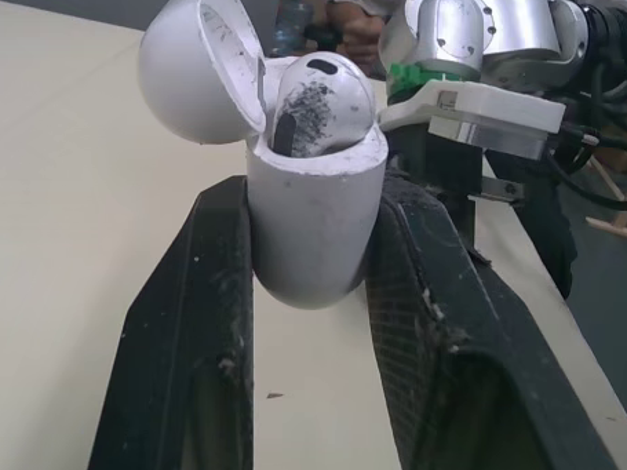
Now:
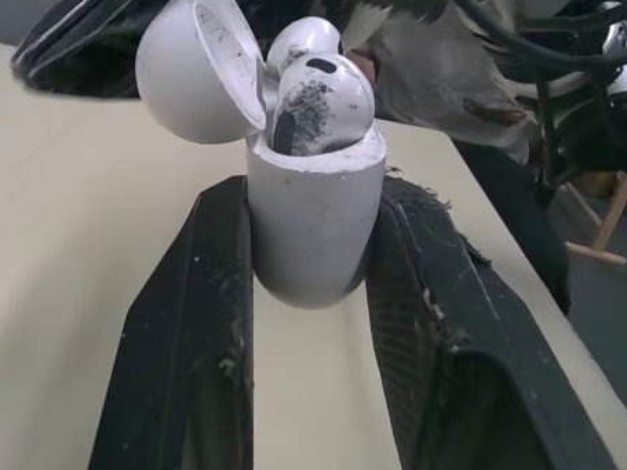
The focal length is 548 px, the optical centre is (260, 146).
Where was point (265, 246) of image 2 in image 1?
on the gripper
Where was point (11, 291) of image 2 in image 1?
[12, 222]
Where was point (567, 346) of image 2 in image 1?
[546, 294]
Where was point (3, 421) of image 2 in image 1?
out of view
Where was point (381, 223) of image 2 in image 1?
on the gripper
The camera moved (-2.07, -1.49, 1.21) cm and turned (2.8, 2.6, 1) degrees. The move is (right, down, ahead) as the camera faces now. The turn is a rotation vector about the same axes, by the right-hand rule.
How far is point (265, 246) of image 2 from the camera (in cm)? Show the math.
Same point in image 1: it moves with the camera, so can't triangulate
Depth ≈ 8.1 cm
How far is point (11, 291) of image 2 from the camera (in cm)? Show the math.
Same point in image 1: (12, 222)
Lens distortion: small
With the camera's turn undone = (12, 222) rotated by (-2.8, -2.6, -1) degrees = (-19, 256)
Parallax in y = 256 − 291 = -35 px
Pixels from centre = 256 − 146 = 110 px
Depth = (focal length × move down − pixels from centre × move ahead) ÷ parallax = (548 × (-1.49) − 110 × 1.21) ÷ (-35) = (-816.52 − 133.1) ÷ (-35) = -949.62 ÷ (-35) = 27.1 cm
